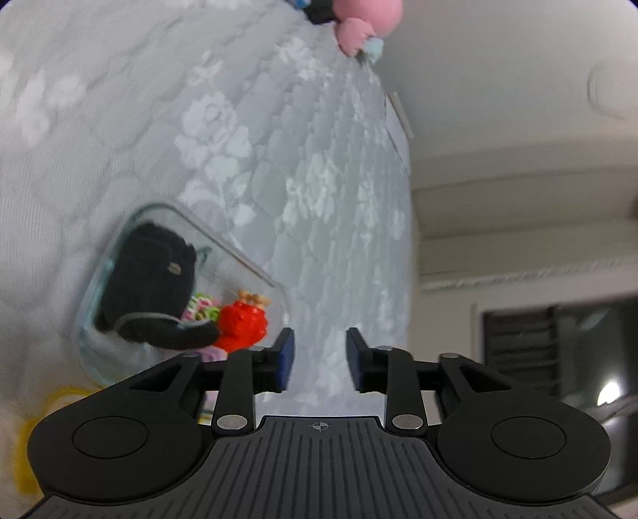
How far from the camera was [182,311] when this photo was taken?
19.0 cm

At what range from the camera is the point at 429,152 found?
138.7 cm

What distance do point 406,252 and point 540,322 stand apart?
1214 mm

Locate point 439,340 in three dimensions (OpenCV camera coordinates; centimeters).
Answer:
(73.4, 47.4, 169.2)

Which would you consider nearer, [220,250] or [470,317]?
[220,250]

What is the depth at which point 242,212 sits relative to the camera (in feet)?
1.117

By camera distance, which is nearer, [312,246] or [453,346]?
[312,246]

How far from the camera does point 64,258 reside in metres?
0.159

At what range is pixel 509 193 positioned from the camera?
1439mm

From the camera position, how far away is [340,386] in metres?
0.506

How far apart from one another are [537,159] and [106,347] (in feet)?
5.710

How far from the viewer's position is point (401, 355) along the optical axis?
10.1 centimetres

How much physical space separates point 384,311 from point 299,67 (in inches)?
23.39

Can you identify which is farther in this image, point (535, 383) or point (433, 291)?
point (433, 291)

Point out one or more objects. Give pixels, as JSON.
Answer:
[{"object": "glass box", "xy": [223, 248]}]

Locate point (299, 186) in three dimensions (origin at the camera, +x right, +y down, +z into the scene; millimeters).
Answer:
(-32, -120, 454)

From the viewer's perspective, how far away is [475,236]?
177.8 centimetres

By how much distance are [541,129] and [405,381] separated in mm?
1607
